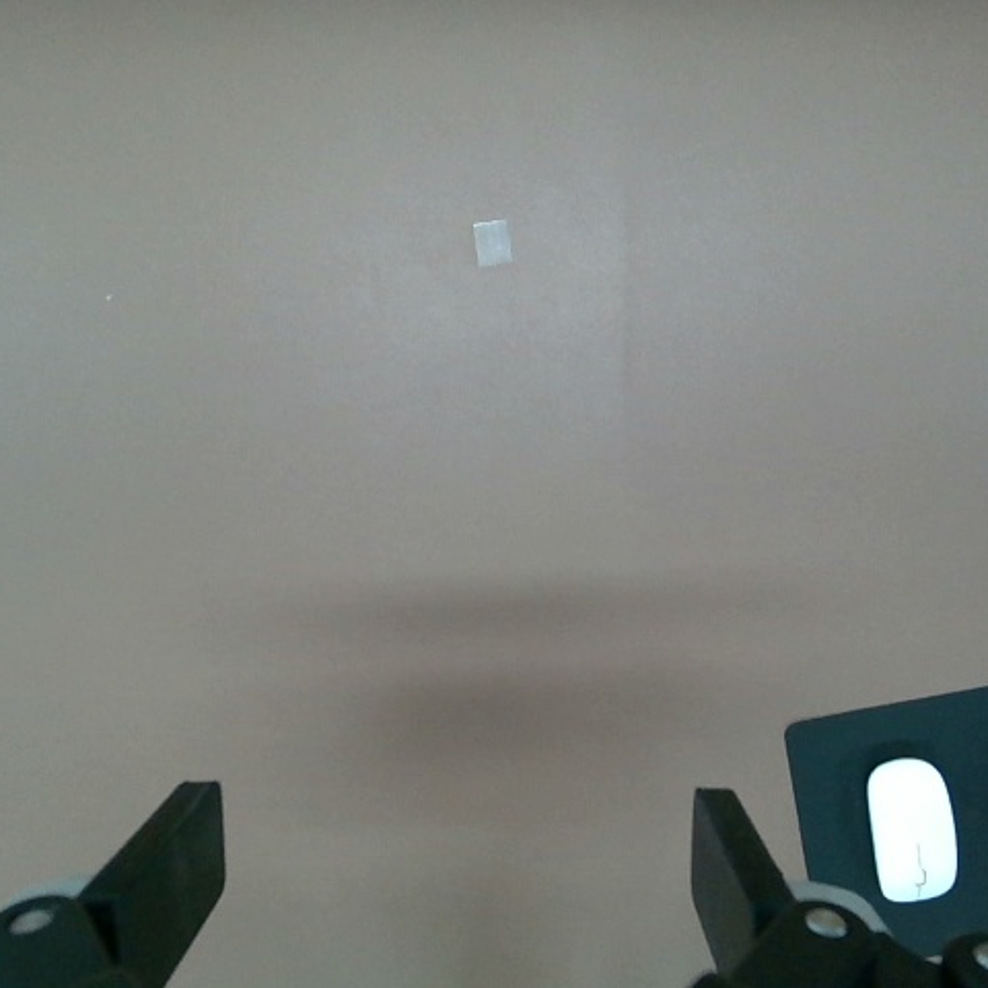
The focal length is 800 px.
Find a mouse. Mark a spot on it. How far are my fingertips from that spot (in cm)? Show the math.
Where the fingertips would meet: at (460, 804), depth ≈ 16.4 cm
Mouse: at (912, 830), depth ≈ 57.3 cm
Forward = object depth - fingertip depth = 57.3 - 16.4 = 40.9 cm
Right of the fingertips ≈ 30.2 cm
Down from the fingertips ≈ 17.5 cm
Straight-line distance = sqrt(forward^2 + right^2 + down^2) = sqrt(40.9^2 + 30.2^2 + 17.5^2) = 53.8 cm
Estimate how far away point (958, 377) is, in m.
0.556
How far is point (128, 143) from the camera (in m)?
0.558
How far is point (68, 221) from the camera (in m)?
0.566
